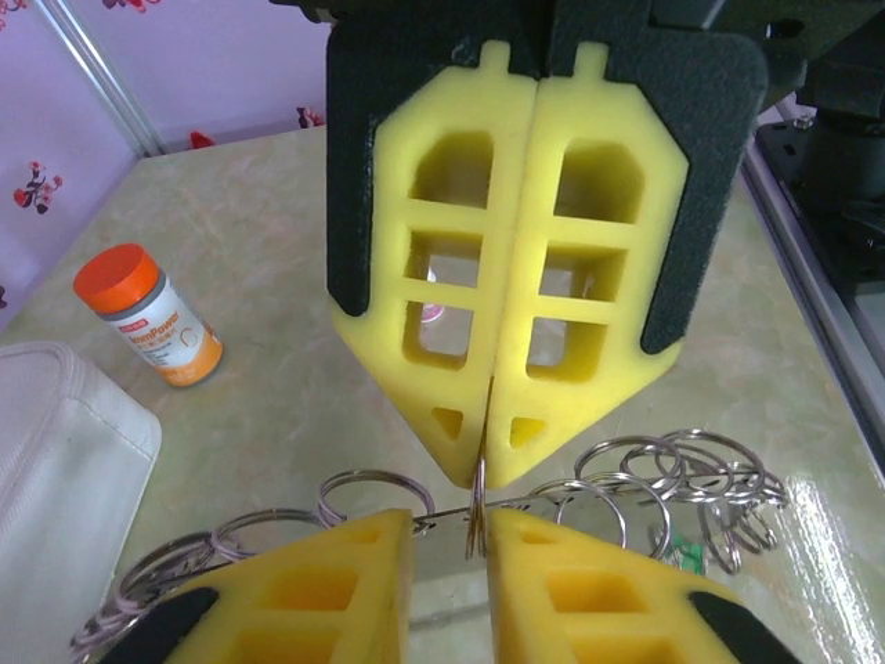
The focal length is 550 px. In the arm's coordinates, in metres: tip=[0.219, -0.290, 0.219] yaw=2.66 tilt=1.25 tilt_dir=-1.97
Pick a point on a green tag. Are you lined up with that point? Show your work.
Green tag: at (687, 558)
Going straight down, the gripper lands at: (448, 501)
Error right in the image ≈ 0.070 m
Error up in the image ≈ 0.056 m (measured in the arm's xy plane; from this camera angle, the point appears below the landing spot)
Image right, in the arm's axes = (cos(yaw), sin(yaw)) = (cos(2.66), sin(2.66)) = (-0.886, 0.463)
Image up, in the arm's axes = (-sin(yaw), cos(yaw)) = (-0.463, -0.886)
Move = error right × image right + error up × image up = 0.070 × (-0.886, 0.463) + 0.056 × (-0.463, -0.886) = (-0.088, -0.017) m
New position = tip + move = (0.219, -0.290) + (-0.088, -0.017) = (0.131, -0.307) m
Distance to move = √((-0.088)² + (-0.017)²) = 0.090 m
Lined up (within 0.02 m)? 0.090 ≥ 0.02, so no
